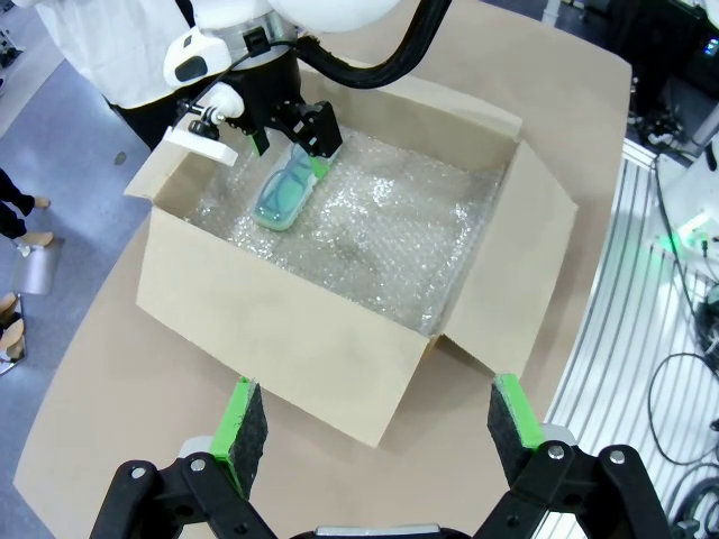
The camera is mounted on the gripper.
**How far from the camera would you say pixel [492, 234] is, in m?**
0.38 m.

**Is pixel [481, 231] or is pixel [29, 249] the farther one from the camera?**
Pixel [29, 249].

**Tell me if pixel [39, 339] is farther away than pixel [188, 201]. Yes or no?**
Yes.

